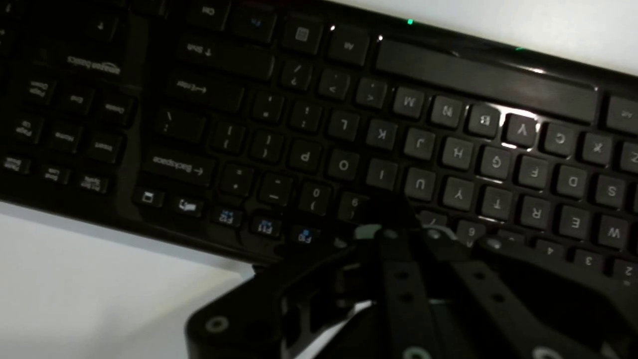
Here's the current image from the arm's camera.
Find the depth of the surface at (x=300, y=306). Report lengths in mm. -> 102 mm
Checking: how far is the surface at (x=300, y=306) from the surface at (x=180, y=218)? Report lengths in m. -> 0.094 m
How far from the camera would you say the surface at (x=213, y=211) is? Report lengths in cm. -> 17.1 cm
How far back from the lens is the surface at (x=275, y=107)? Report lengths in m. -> 0.177 m
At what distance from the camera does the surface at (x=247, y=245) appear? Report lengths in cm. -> 17.2 cm
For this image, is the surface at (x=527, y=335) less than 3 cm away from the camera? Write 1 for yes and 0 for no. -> 0
